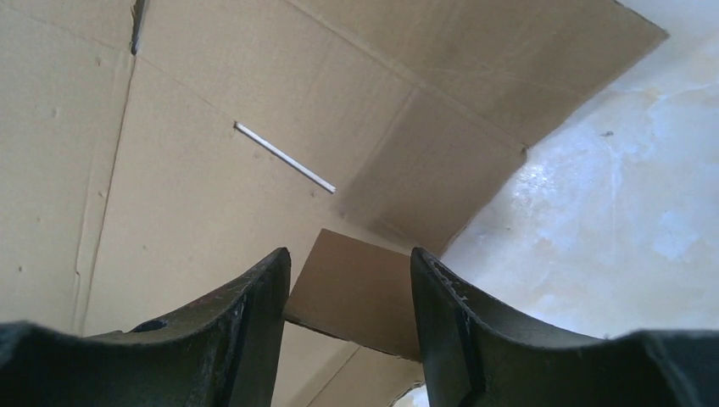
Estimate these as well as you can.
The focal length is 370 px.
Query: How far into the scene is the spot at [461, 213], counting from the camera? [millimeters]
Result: 163
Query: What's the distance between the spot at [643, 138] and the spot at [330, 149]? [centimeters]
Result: 12.3
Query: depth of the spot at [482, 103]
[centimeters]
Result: 14.4
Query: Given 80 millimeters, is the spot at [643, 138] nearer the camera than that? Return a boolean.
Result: false
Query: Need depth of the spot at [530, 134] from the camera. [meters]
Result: 0.143
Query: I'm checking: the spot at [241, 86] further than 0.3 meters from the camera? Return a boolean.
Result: false
